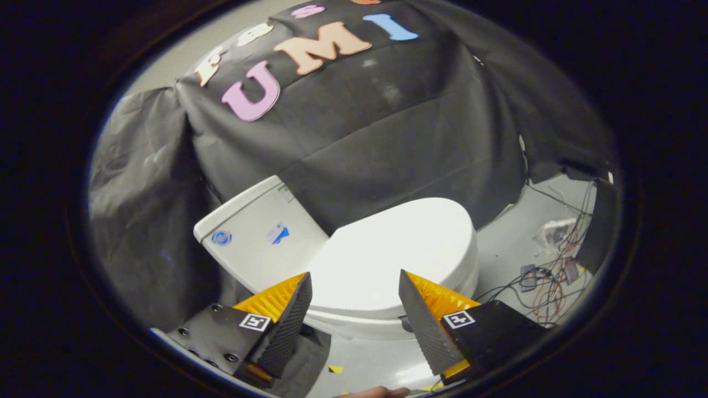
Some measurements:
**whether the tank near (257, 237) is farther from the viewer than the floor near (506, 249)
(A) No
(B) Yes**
A

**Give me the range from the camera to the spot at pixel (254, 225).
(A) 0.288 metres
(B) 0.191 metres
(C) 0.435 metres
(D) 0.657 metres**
C

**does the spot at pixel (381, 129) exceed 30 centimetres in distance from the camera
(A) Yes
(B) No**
A

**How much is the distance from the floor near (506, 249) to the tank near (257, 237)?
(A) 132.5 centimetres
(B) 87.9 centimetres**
B

